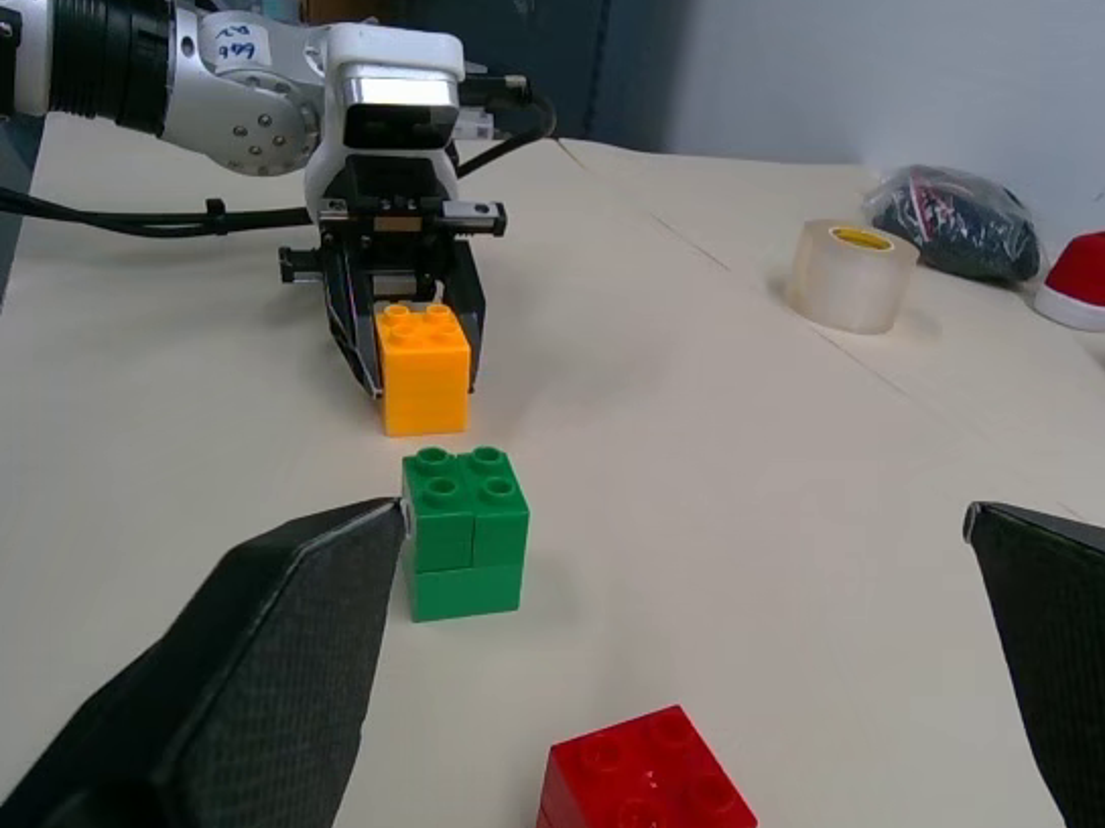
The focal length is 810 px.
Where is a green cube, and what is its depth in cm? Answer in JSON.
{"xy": [490, 477], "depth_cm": 22.4}
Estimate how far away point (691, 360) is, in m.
0.411
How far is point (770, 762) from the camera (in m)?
0.209
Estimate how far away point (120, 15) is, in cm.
30.7
